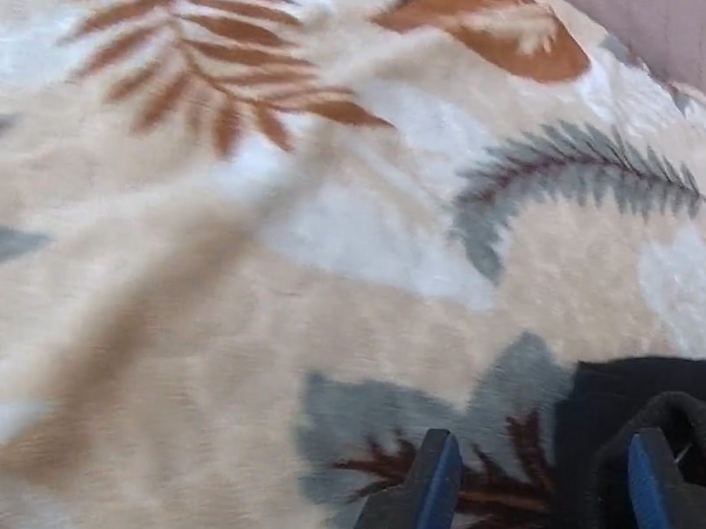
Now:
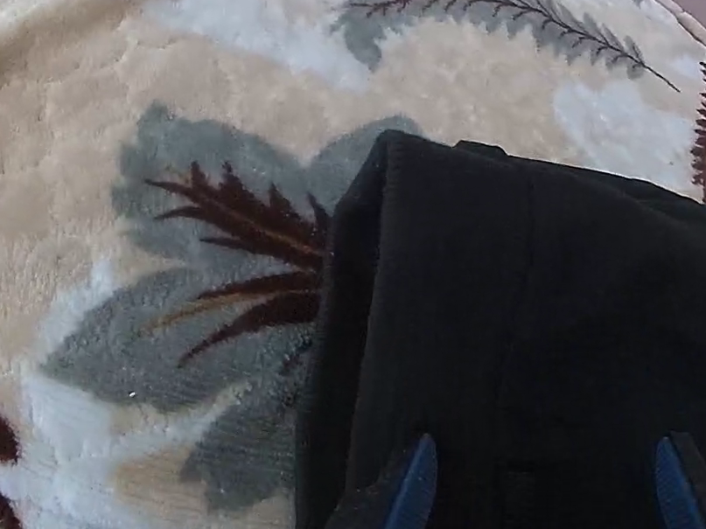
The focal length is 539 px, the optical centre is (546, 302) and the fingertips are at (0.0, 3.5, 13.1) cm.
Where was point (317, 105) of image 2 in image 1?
[459, 339]
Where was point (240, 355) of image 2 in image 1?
out of view
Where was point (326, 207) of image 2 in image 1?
[491, 455]
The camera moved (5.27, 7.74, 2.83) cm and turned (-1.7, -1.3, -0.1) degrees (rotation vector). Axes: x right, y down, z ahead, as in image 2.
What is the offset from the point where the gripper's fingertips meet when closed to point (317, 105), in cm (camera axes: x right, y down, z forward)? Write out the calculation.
Match in image 1: (459, 339)
Lens distortion: too large to triangulate
Depth by eye: about 16.7 cm
Right of the camera: about -8.0 cm
Down from the camera: about -6.9 cm
Offset = (right, down, depth) - fingertips = (-8.0, -6.9, 16.7) - (0.0, 3.5, 13.1) = (-8.0, -10.4, 3.6) cm
Is that point where the fingertips would close? no
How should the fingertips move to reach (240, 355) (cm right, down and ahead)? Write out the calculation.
Match in image 1: out of view, so can't triangulate
Depth by eye: about 12.2 cm
Right of the camera: about -7.9 cm
Down from the camera: about 1.4 cm
Offset = (right, down, depth) - fingertips = (-7.9, 1.4, 12.2) - (0.0, 3.5, 13.1) = (-7.9, -2.1, -0.9) cm
Is that point where the fingertips would close? no
